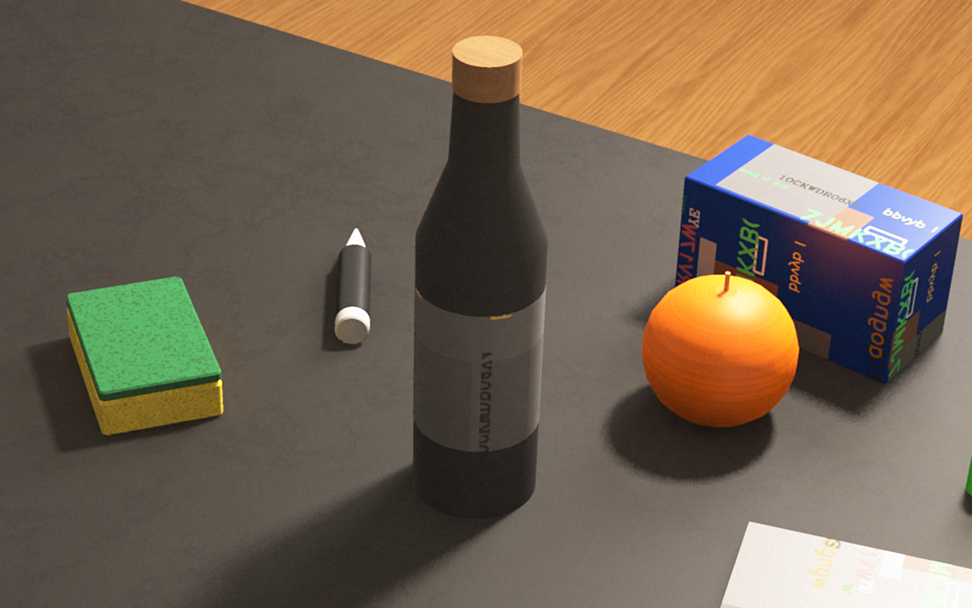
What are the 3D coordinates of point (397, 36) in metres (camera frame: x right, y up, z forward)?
(-0.145, 0.440, 3.457)

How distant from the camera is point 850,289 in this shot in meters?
1.089

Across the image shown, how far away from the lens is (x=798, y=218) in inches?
43.04

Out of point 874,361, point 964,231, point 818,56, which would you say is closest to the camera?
point 874,361

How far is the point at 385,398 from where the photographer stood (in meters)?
1.079

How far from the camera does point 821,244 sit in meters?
1.089

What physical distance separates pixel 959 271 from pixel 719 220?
164mm

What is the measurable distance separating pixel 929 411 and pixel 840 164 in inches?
82.26

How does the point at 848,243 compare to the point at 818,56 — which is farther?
the point at 818,56

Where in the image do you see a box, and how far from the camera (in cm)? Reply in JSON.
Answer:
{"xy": [824, 251], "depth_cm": 108.9}

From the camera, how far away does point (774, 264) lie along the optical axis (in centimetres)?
111.4

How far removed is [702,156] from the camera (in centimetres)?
314.4

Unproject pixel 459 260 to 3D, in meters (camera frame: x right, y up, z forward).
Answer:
(-0.012, 0.019, 0.924)

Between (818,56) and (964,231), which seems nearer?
(964,231)

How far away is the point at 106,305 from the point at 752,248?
0.341m

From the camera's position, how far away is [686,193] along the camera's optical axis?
3.713 feet

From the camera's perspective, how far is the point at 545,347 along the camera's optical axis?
1122 millimetres

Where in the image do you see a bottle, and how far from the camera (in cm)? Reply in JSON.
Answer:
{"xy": [479, 301], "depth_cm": 93.2}

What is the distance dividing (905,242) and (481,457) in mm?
259
